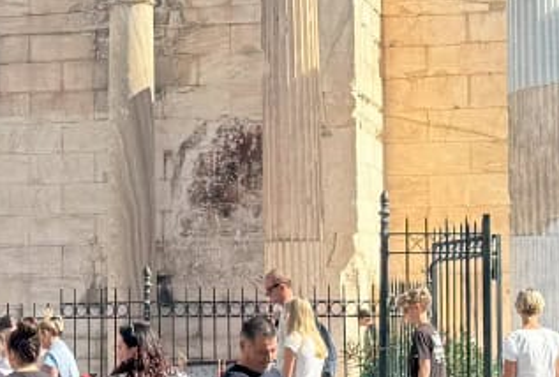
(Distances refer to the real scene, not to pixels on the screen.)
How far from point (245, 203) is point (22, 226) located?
9.13ft

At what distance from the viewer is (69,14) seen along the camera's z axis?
64.8 feet

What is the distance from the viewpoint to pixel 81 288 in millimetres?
19426

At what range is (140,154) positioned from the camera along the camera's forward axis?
18.9 m

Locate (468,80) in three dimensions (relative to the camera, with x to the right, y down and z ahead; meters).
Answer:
(2.32, -1.34, 20.22)

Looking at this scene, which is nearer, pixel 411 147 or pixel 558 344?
pixel 558 344

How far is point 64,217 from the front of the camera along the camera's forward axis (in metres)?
19.6

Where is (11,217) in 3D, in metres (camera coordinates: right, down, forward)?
(-3.23, 0.35, 19.76)

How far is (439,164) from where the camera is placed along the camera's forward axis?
2036cm

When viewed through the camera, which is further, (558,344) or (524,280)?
(524,280)

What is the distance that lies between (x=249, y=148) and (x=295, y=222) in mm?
1402

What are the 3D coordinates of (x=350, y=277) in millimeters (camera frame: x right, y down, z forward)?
(815, 1029, 18966)

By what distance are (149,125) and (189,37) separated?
1215 mm

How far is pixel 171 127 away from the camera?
1931cm

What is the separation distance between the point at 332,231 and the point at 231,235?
46.9 inches

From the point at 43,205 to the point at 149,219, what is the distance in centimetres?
145

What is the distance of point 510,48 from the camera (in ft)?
59.9

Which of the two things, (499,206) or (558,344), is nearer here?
(558,344)

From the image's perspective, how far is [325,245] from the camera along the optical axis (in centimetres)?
1854

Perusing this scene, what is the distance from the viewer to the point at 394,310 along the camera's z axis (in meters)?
15.3

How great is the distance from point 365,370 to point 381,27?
18.0ft
